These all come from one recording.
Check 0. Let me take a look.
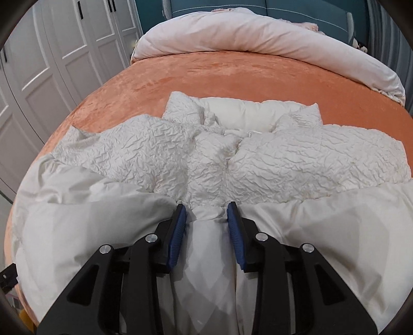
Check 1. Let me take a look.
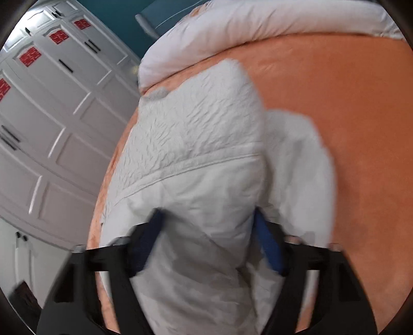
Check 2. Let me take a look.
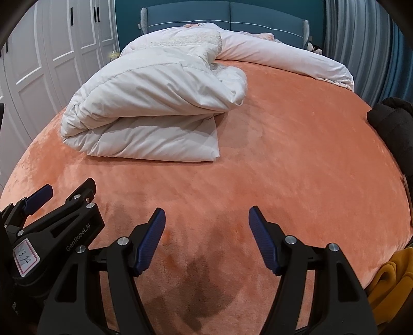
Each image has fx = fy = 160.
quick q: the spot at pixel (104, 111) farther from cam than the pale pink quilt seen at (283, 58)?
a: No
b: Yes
a
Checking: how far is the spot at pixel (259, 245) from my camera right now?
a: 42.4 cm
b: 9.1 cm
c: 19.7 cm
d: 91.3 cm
b
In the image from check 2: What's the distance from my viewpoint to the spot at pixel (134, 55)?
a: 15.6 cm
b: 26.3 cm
a
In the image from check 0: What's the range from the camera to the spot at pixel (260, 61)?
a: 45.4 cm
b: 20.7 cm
a
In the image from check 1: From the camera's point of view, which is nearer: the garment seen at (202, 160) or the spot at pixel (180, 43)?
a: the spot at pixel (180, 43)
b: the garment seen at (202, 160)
b
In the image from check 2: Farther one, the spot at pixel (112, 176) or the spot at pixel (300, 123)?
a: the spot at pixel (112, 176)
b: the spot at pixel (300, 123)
b
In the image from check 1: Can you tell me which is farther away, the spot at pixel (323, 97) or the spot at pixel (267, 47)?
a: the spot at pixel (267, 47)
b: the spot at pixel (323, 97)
a
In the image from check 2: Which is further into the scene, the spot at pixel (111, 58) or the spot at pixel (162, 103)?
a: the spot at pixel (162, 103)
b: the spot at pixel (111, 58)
b
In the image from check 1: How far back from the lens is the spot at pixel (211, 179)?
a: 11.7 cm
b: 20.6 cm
a
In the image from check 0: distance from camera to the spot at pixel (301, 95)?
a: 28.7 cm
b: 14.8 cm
a
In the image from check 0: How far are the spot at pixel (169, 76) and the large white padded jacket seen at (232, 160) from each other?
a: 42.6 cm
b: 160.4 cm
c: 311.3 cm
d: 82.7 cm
a
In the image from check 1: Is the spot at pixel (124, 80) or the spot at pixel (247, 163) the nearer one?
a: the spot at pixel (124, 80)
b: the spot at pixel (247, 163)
b
